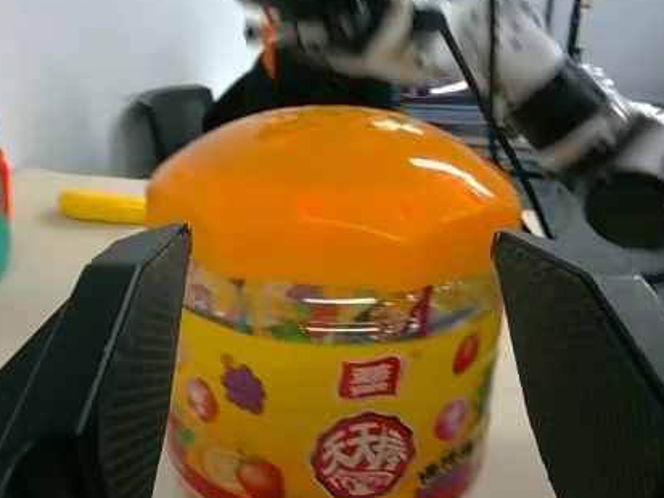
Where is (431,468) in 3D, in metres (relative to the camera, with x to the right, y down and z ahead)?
(0.032, 0.072, 0.216)

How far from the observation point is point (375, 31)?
1.076ft

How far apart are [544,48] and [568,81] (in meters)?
0.025

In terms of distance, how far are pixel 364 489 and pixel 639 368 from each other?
16.1 centimetres

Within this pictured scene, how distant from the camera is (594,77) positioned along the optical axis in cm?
39.9

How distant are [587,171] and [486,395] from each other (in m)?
0.231

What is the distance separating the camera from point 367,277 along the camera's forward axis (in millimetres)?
184

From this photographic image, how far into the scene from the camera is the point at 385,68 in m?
0.346

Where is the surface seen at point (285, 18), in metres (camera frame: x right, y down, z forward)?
(-0.024, -0.120, 0.322)

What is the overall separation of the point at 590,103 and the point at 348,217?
272mm

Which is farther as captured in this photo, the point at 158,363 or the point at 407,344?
the point at 407,344

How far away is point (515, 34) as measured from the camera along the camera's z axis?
379 millimetres

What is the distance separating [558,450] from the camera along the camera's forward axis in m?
0.081

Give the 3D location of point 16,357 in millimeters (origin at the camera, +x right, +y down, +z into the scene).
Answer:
(-33, 11, 64)

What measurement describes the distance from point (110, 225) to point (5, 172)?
0.164 metres

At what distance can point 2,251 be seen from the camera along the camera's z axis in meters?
0.547

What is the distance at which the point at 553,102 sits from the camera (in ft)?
1.282

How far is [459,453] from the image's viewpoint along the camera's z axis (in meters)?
0.221
